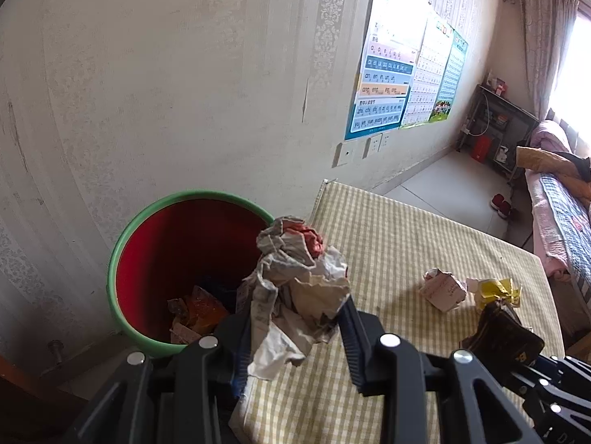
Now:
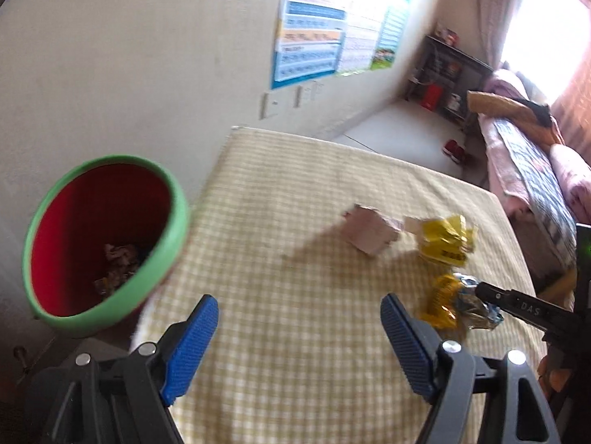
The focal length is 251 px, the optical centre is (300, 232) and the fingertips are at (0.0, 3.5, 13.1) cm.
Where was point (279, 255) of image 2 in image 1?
[374, 307]
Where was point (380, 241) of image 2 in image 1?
[452, 301]
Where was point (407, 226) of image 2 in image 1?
[469, 287]
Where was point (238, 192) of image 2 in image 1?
[336, 247]
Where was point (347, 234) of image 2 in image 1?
[426, 293]
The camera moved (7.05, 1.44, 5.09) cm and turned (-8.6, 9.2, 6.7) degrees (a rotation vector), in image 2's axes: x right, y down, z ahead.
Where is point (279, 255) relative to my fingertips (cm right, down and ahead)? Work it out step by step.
Match in image 1: (374, 307)
Lens distortion: too large to triangulate
Estimated depth ≈ 25.5 cm
Right of the camera = (x - centre x) · depth / focal length = (279 - 300) · 25.5 / 251 = -2.1 cm
Down from the camera = (y - centre y) · depth / focal length = (255 - 232) · 25.5 / 251 = 2.3 cm
From the fingertips = (right, down, depth) - fingertips = (-2.1, 2.3, 25.5) - (0.0, 3.5, 13.1) = (-2.1, -1.2, 12.4) cm
Between the fingers? no
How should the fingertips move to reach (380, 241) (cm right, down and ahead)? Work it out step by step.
Match in image 1: (452, 301)
Lens distortion: too large to triangulate
Estimated depth ≈ 26.0 cm
Right of the camera ≈ 8.6 cm
Down from the camera ≈ 1.1 cm
From the fingertips = (right, down, depth) - fingertips = (8.6, 1.1, 26.0) - (0.0, 3.5, 13.1) = (8.6, -2.4, 12.9) cm
Between the fingers? no
